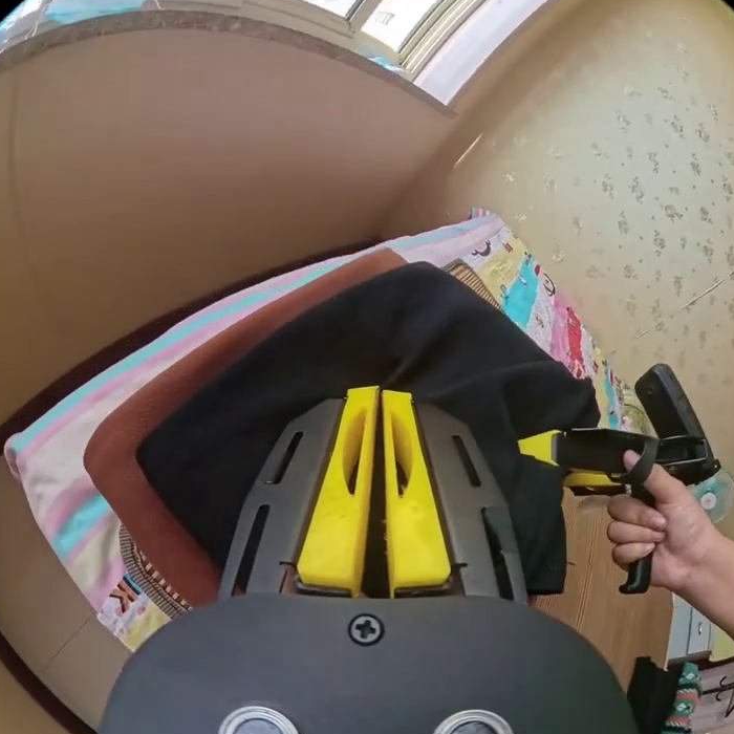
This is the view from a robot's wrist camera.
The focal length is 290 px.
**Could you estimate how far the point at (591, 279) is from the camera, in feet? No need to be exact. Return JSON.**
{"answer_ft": 4}

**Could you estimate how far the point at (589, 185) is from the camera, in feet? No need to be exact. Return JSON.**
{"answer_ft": 3}

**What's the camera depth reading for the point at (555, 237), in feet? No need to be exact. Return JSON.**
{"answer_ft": 4}

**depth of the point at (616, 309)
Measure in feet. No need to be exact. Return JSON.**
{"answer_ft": 4}

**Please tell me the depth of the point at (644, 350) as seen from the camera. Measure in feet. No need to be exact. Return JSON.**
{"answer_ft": 4}

